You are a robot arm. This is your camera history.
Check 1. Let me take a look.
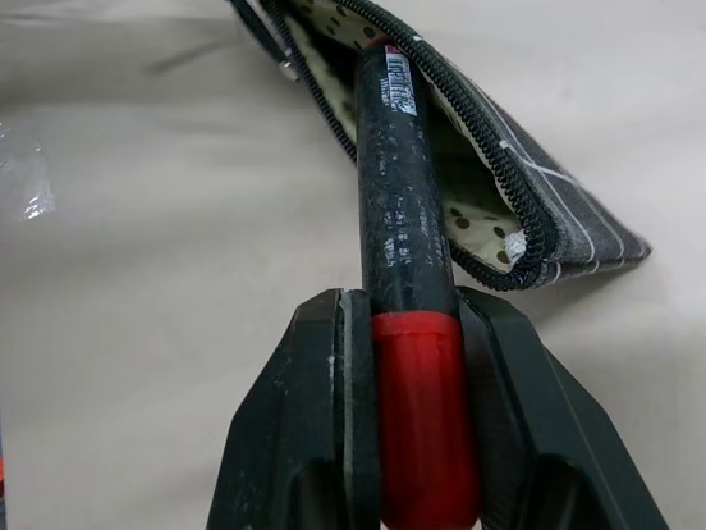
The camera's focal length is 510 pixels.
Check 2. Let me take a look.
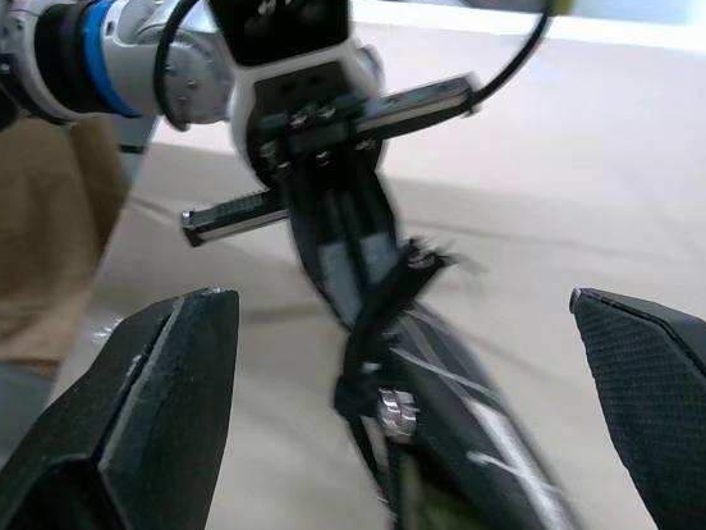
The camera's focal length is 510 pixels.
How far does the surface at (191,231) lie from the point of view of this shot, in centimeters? Its depth is about 20.7 centimetres.
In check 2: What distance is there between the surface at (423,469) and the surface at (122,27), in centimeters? roughly 24.9 centimetres
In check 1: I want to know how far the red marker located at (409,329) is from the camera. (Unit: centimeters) About 8.0 centimetres from the camera.
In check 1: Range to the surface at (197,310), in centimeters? The surface at (197,310) sits about 20.2 centimetres away.
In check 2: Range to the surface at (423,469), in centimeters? The depth is 11.7 centimetres.
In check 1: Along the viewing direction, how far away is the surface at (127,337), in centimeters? The surface at (127,337) sits about 19.8 centimetres away.
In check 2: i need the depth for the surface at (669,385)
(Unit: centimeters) 7.3 centimetres or so.
